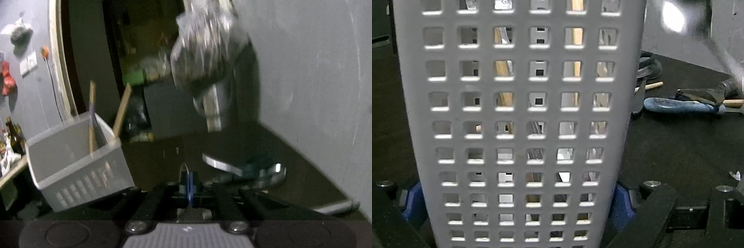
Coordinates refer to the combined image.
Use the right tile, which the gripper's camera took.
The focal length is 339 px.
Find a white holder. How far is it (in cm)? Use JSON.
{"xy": [516, 49], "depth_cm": 7.3}
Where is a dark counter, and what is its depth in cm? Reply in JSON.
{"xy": [693, 160], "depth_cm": 22.0}
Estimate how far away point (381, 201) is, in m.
0.083
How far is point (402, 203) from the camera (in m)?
0.092
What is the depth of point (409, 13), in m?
0.069
